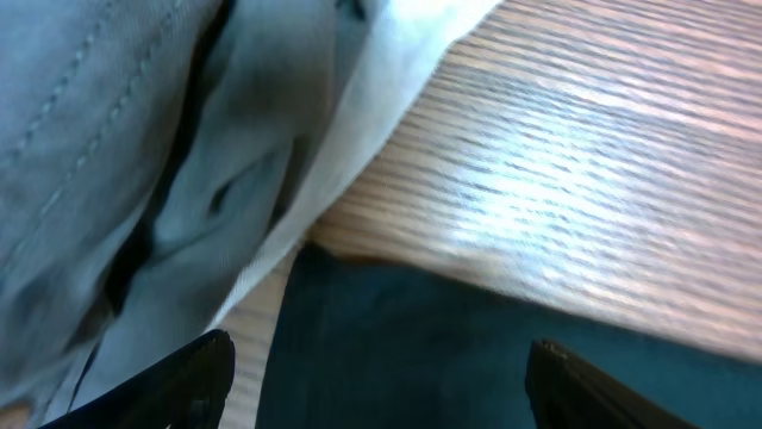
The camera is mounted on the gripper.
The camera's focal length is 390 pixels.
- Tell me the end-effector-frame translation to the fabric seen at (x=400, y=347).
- 0.8 centimeters to the right, 3.4 centimeters down and 3.6 centimeters forward
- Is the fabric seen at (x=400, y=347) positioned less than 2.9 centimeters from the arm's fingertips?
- no
